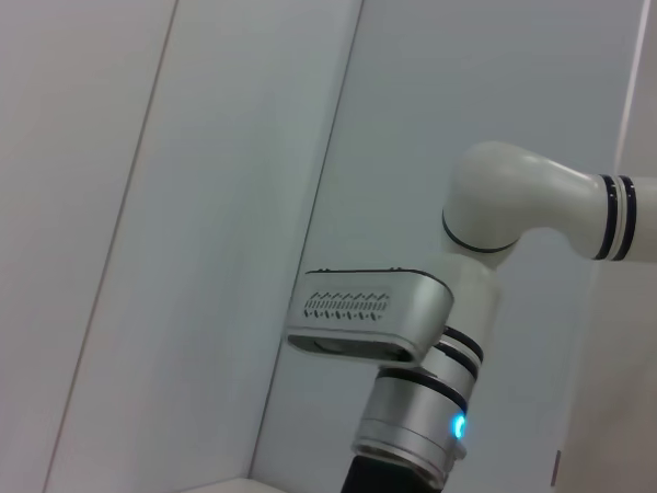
The point at (419, 232) has a depth from the camera of 35 inches.
The camera sees the point at (630, 335) at a depth of 66 inches.
Seen from the camera, the point at (240, 226) lies at a depth of 31 inches.
Seen from the camera, the point at (78, 468) lies at a depth of 24 inches.
From where the picture was taken, the point at (56, 445) is about 23 inches away.
The point at (225, 453) sits 33 inches from the camera.
The camera depth at the point at (281, 381) is 36 inches.
